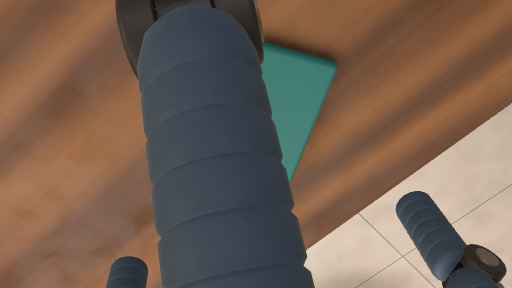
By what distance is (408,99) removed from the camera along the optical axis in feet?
0.734

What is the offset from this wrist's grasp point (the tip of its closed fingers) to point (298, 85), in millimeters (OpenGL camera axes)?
(21, 36, -32)

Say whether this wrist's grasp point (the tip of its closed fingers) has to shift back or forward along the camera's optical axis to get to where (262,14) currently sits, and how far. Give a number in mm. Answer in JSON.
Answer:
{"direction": "forward", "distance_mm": 20}

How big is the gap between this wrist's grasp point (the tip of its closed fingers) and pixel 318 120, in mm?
62

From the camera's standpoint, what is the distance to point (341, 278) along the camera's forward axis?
143.1 centimetres

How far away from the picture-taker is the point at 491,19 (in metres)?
0.207

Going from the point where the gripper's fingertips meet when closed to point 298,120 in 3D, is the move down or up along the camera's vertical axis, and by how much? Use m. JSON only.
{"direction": "up", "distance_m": 0.021}

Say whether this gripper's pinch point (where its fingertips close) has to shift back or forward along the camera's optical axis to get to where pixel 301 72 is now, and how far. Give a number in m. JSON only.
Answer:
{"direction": "forward", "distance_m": 0.029}

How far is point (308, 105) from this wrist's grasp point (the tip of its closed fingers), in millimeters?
53

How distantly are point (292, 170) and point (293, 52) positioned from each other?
0.203 feet

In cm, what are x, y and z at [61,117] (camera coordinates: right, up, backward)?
(-9.0, 1.2, -21.0)

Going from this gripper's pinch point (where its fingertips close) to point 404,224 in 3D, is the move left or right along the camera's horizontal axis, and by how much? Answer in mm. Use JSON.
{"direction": "right", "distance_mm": 61}

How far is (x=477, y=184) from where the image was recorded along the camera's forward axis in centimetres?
129.6

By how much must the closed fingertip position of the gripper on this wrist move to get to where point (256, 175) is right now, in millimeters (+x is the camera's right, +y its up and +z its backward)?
(1, 6, 129)

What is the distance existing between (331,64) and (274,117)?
0.036 m

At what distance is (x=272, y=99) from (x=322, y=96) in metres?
0.024

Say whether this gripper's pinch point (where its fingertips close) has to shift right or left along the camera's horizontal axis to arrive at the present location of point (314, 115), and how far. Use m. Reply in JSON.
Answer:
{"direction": "right", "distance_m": 0.029}

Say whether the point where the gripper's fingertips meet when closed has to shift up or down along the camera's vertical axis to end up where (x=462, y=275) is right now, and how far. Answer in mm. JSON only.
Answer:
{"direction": "down", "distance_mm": 34}

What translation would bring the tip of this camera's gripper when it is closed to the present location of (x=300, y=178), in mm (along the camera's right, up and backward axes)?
(25, -9, -65)

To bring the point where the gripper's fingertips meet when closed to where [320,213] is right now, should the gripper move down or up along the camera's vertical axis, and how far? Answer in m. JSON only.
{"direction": "down", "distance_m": 0.030}
